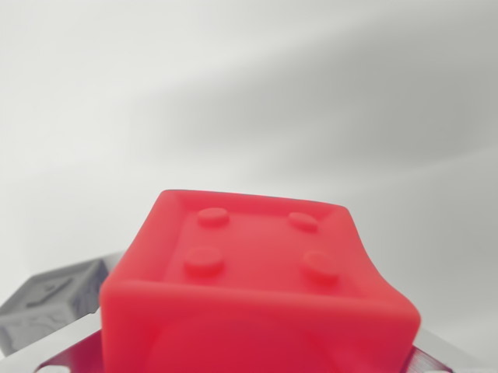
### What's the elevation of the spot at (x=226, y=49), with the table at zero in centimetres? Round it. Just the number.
0

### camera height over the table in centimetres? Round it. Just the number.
25

